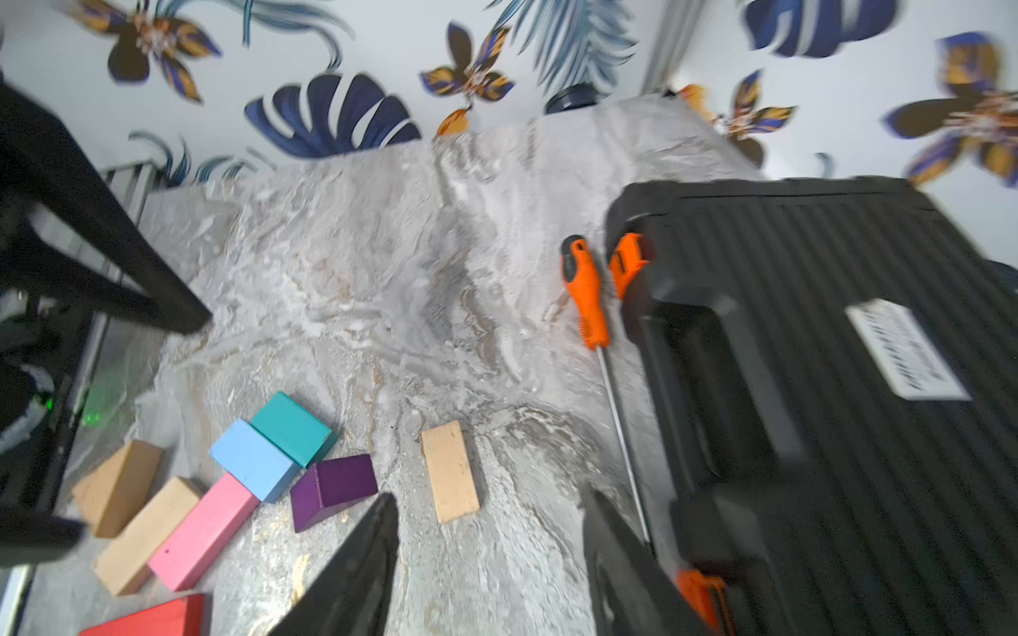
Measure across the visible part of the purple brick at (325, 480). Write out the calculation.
Actual size: about 3.4 cm
Opposite edges: (317, 463), (341, 510)
Size in pixels = sqrt((341 - 317)^2 + (510 - 463)^2) = 53 px
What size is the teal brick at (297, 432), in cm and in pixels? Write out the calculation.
Actual size: about 6.2 cm
Opposite edges: (264, 406), (325, 455)
Size in pixels = sqrt((325 - 264)^2 + (455 - 406)^2) = 78 px
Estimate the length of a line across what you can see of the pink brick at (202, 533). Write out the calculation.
Actual size: about 3.2 cm
Opposite edges: (185, 518), (221, 550)
Size in pixels = sqrt((221 - 185)^2 + (550 - 518)^2) = 48 px
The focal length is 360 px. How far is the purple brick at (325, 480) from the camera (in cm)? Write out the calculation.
Distance = focal length * actual size / size in pixels = 360 * 3.4 / 53 = 23.1 cm
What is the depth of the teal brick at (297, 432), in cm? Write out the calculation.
Distance = focal length * actual size / size in pixels = 360 * 6.2 / 78 = 28.6 cm
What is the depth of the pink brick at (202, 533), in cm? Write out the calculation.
Distance = focal length * actual size / size in pixels = 360 * 3.2 / 48 = 24.0 cm
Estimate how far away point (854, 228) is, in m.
0.291
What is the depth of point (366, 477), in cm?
26.0
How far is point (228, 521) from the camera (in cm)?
24.0
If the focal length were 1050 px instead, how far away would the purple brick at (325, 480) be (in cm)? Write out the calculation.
Distance = focal length * actual size / size in pixels = 1050 * 3.4 / 53 = 67.4 cm
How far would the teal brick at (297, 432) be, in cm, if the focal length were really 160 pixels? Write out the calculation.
Distance = focal length * actual size / size in pixels = 160 * 6.2 / 78 = 12.7 cm
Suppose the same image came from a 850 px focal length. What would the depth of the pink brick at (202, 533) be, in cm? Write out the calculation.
Distance = focal length * actual size / size in pixels = 850 * 3.2 / 48 = 56.7 cm
